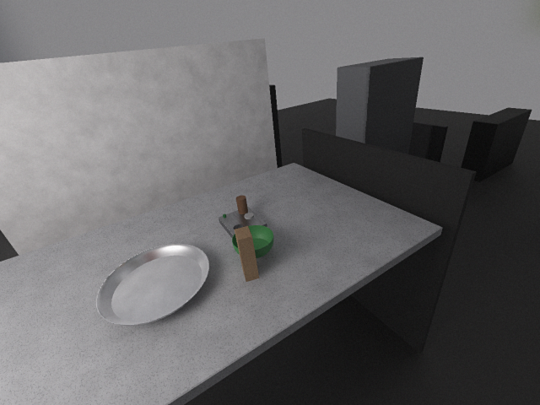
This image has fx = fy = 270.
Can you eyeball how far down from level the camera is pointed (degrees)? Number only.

29

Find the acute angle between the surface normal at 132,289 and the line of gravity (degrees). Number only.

0

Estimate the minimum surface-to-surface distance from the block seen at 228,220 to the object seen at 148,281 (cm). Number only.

10

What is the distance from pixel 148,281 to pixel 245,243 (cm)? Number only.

29

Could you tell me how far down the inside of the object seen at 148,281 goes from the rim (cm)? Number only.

2

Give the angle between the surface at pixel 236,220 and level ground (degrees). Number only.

1

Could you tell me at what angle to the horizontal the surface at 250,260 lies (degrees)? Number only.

90

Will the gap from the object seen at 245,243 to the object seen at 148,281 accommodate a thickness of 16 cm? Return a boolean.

False

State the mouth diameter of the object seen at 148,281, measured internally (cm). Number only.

26

